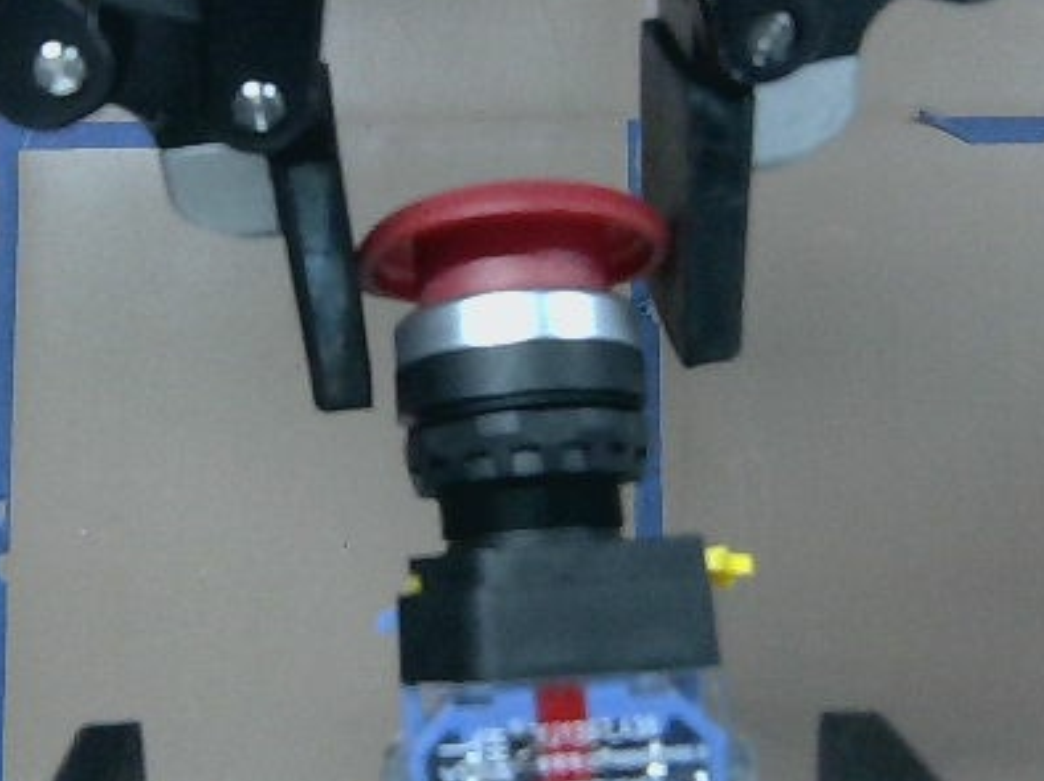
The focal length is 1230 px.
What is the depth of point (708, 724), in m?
0.161
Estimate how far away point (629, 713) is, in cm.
16.0
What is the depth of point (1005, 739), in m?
0.427
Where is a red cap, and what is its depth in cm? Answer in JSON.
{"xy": [528, 234], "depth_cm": 15.9}
